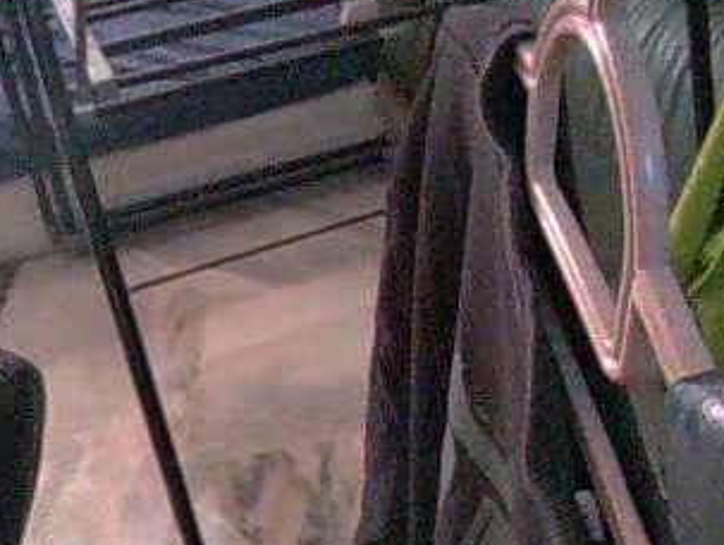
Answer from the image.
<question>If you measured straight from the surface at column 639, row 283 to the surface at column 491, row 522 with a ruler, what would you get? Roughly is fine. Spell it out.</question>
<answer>Twenty centimetres</answer>
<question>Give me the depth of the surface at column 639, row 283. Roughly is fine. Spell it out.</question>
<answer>Eighteen centimetres</answer>
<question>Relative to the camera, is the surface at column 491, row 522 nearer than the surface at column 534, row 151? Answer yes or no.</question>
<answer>No</answer>
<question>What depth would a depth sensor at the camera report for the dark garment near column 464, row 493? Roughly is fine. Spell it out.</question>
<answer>Thirty-eight centimetres</answer>
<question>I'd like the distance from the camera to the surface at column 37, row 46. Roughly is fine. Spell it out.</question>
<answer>Sixty-nine centimetres</answer>
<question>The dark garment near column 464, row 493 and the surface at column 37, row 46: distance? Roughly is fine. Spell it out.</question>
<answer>Forty-eight centimetres</answer>
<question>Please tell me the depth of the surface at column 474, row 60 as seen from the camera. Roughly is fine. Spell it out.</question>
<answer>Thirty-one centimetres</answer>
